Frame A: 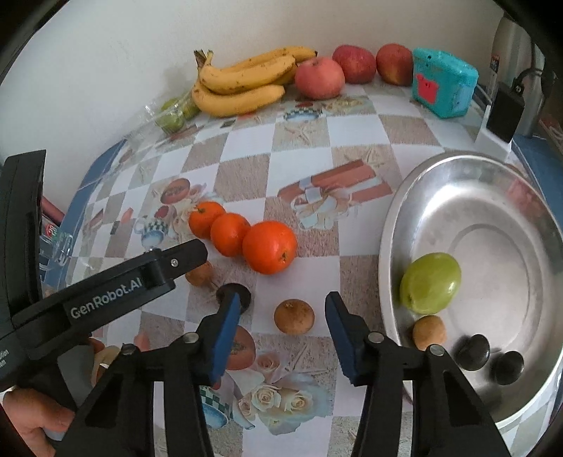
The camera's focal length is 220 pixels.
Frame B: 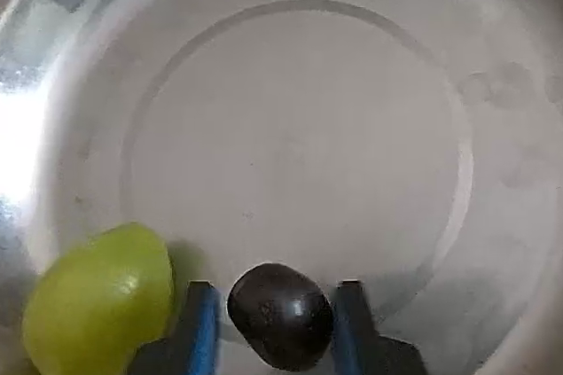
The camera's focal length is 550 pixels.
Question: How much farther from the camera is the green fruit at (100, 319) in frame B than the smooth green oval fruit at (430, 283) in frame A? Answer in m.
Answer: 0.032 metres

